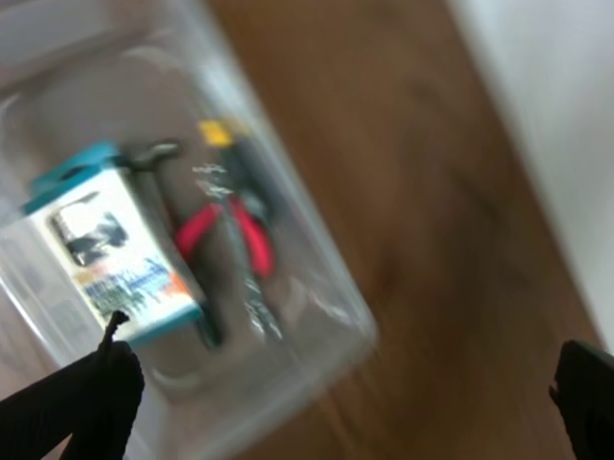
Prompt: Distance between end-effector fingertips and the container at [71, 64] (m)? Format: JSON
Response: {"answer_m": 0.377}

